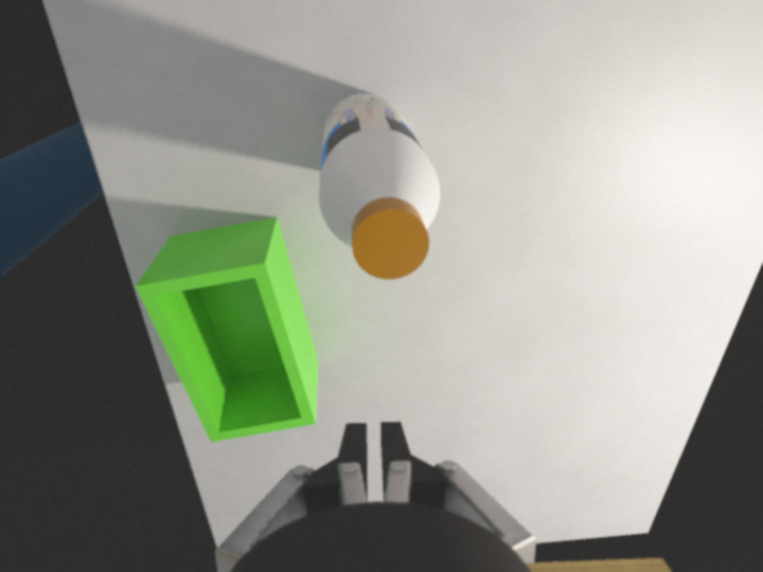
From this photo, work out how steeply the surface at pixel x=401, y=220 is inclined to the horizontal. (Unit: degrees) 0°.
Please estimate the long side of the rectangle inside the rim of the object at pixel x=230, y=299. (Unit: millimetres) 122 mm.
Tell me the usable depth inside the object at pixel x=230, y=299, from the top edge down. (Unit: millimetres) 66 mm.
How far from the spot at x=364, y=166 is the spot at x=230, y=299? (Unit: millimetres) 215 mm.
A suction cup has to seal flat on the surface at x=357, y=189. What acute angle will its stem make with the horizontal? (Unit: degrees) 25°.
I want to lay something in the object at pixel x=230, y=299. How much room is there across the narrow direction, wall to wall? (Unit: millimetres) 63 mm.
